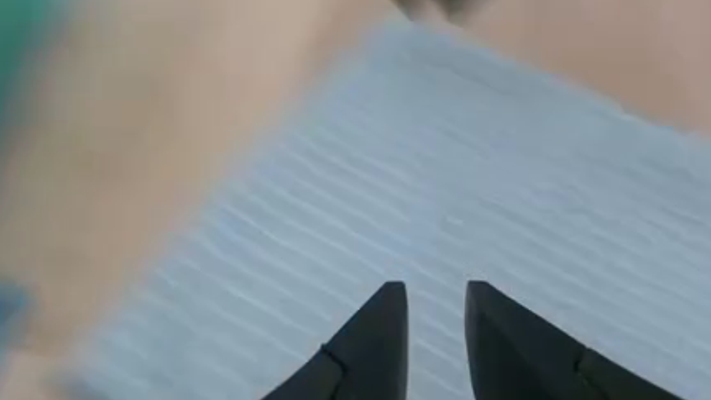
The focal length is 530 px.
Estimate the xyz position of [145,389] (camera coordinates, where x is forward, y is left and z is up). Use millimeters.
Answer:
(161, 63, -57)

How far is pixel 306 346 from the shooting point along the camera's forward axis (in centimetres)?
16.7

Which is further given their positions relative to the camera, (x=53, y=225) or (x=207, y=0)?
(x=207, y=0)

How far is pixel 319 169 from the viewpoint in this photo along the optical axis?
202 millimetres

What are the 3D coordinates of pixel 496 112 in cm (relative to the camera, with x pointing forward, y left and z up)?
(21.6, -5.8, 3.6)

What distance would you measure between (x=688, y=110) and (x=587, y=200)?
2.76 inches

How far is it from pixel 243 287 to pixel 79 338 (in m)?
0.052

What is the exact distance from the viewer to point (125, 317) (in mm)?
173

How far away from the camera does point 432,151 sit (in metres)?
0.206

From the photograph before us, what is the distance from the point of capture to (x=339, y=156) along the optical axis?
0.205 meters

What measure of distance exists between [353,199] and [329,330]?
5.0 centimetres

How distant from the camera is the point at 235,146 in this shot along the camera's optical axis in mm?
208

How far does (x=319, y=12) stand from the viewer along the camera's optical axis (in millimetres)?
248

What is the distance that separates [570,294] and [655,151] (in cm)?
7.6

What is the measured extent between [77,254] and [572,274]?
0.554 feet

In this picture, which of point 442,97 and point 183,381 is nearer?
point 183,381

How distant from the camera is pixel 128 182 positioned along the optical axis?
0.656 feet

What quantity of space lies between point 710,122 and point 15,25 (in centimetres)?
28.4

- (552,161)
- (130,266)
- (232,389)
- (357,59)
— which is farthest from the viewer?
(357,59)

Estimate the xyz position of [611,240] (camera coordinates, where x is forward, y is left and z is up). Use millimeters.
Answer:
(185, -92, -14)

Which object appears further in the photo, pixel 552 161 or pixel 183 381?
pixel 552 161

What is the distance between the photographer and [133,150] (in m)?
0.208

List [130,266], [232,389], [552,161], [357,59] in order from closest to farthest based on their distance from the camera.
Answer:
[232,389] → [130,266] → [552,161] → [357,59]
